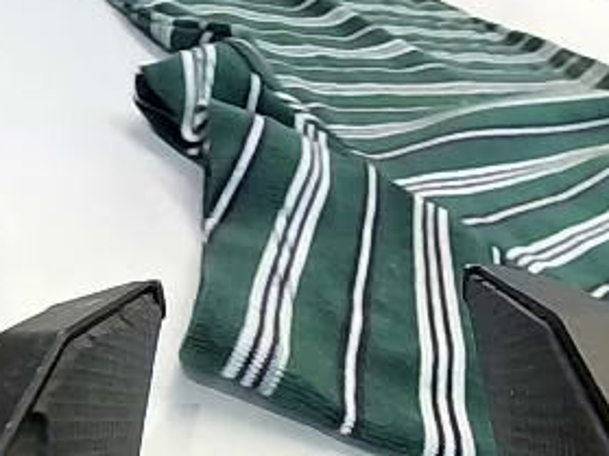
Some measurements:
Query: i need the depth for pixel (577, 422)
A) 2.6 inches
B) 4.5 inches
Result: A) 2.6 inches
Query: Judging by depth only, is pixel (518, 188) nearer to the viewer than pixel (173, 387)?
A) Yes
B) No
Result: B) No
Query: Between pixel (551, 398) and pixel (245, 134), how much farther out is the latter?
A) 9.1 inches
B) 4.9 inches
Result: B) 4.9 inches
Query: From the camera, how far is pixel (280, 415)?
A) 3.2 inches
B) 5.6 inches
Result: B) 5.6 inches
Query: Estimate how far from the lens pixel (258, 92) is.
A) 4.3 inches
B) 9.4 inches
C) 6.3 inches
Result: B) 9.4 inches
